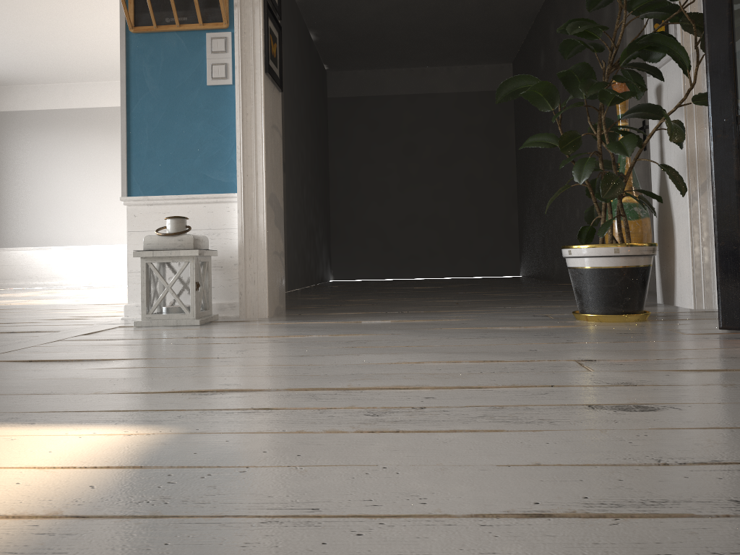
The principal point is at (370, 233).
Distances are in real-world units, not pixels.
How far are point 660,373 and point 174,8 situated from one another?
2682 millimetres

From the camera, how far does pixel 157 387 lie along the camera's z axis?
1.33 meters

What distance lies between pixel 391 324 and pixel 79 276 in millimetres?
7976

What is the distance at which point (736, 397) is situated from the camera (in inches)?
43.6

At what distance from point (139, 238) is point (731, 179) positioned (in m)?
2.50

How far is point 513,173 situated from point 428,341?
7.31 m

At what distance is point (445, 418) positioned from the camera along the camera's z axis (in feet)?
3.33

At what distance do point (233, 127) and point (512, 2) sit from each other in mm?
4798

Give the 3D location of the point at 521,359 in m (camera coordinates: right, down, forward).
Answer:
(0.37, 0.31, 1.57)

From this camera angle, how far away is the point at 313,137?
772cm

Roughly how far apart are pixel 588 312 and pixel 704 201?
915 millimetres

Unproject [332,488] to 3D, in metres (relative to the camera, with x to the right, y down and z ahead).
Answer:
(-0.04, 0.28, 0.71)

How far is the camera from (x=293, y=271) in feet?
20.1

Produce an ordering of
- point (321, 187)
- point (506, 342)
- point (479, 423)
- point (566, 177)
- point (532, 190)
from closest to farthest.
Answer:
point (479, 423) → point (506, 342) → point (566, 177) → point (532, 190) → point (321, 187)

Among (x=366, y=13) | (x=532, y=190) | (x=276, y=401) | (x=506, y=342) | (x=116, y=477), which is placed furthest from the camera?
(x=532, y=190)

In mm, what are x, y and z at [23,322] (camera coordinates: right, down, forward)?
(-1682, 431, 3104)

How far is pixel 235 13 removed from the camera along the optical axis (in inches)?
120

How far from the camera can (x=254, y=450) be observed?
863 mm

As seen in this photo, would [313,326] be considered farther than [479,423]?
Yes

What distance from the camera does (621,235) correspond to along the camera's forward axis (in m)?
2.59

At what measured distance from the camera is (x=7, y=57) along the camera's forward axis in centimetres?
821

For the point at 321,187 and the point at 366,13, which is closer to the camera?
the point at 366,13
